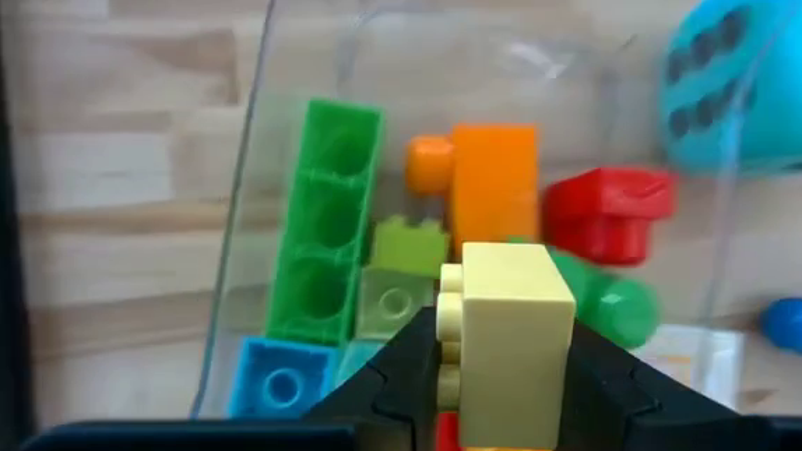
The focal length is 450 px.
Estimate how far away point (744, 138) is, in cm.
19.1
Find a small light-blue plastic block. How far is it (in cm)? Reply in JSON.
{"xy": [358, 349], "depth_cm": 18.3}
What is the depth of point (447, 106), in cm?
23.3
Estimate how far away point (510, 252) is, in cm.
10.2
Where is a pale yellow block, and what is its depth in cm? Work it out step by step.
Position in the image: (517, 296)
Edges: (462, 344), (569, 347)
Size in pixels = √((569 − 462)² + (347 − 344)²) = 107 px
Physical size ≈ 2.0 cm
Distance from the camera = focal length × physical size ÷ size in pixels = 450 × 2.0 ÷ 107 = 8.4 cm
